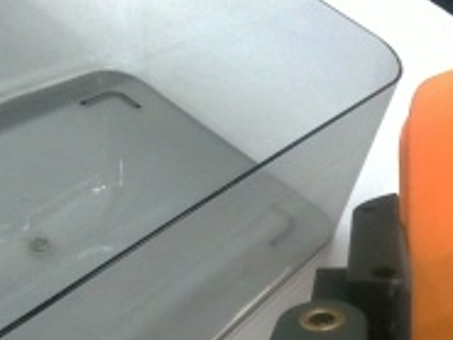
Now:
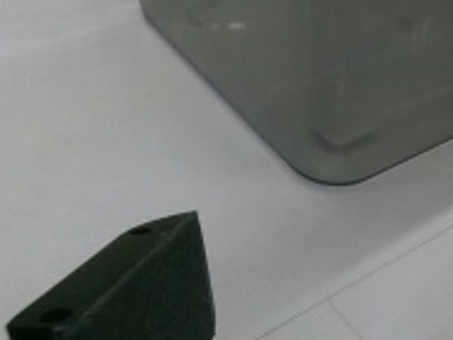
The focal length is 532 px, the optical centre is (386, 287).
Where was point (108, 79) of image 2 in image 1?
out of view
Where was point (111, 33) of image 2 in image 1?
out of view
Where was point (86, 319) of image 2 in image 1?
on the gripper
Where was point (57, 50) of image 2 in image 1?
out of view
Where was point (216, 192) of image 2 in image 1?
out of view
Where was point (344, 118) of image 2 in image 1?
out of view
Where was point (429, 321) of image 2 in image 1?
out of view
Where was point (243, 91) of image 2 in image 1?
out of view
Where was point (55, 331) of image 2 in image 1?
on the gripper
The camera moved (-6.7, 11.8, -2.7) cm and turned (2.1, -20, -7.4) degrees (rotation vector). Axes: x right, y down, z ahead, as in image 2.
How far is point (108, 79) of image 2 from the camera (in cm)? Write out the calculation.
In image 1: out of view, so can't triangulate
Depth by eye ~ 22.8 cm
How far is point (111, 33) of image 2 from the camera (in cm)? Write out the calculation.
In image 1: out of view, so can't triangulate
Depth by eye ~ 24.8 cm
